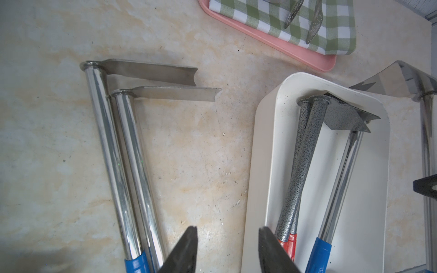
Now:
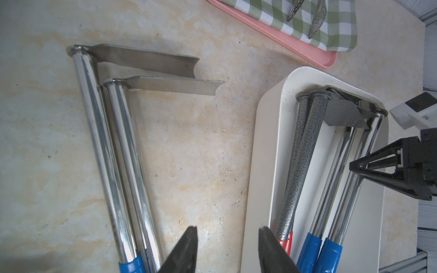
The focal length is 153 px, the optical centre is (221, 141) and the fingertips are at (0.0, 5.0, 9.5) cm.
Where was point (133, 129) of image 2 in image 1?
[138, 135]
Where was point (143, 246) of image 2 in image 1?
[147, 245]
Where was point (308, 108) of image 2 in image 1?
[308, 112]
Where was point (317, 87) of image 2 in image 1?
[315, 92]
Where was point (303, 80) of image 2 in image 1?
[301, 85]
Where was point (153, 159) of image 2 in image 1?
[157, 162]
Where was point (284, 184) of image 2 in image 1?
[285, 186]
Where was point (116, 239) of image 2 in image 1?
[122, 237]
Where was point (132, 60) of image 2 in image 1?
[137, 72]
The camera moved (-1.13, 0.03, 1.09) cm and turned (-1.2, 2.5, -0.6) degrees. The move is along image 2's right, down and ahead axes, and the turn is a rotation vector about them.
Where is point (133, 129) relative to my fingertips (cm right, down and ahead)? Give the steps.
In image 1: (138, 135)
Lens distortion: small
With the camera's turn undone = (138, 135) rotated by (1.2, -2.5, 0.6) degrees = (129, 131)
Shift in x = 129 - 133 = -4 px, too small to triangulate
Depth by eye: about 18.9 cm
Right of the camera: about -11.0 cm
Down from the camera: about -1.3 cm
Offset = (right, down, depth) - fingertips = (-11.0, -1.3, 18.9) - (0.0, 5.0, 9.5) = (-11.0, -6.3, 9.4) cm
If I closed now, would that point be between the fingertips? no
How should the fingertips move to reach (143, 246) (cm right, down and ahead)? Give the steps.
In image 1: (147, 245)
Lens distortion: small
With the camera's turn undone = (147, 245) rotated by (1.2, -2.5, 0.6) degrees = (139, 242)
Shift in x = 139 - 143 = -4 px, too small to triangulate
Depth by eye: about 20.2 cm
Right of the camera: about -10.4 cm
Down from the camera: about 13.1 cm
Offset = (right, down, depth) - fingertips = (-10.4, 13.1, 20.2) - (0.0, 5.0, 9.5) = (-10.4, 8.1, 10.7) cm
If I closed now, would that point be between the fingertips? no
